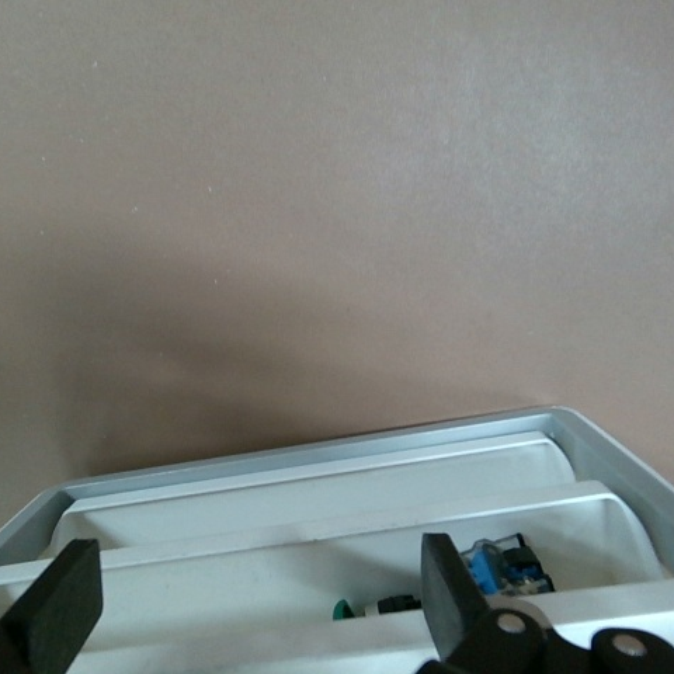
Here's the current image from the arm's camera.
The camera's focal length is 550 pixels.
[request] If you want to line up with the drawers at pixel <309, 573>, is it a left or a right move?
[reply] I'm going with right.
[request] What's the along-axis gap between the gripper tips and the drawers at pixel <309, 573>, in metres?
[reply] 0.038 metres ahead.
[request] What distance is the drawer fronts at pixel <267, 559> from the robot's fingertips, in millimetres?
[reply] 44 millimetres.
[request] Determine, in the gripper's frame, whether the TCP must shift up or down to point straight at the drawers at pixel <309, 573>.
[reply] You'd move down.
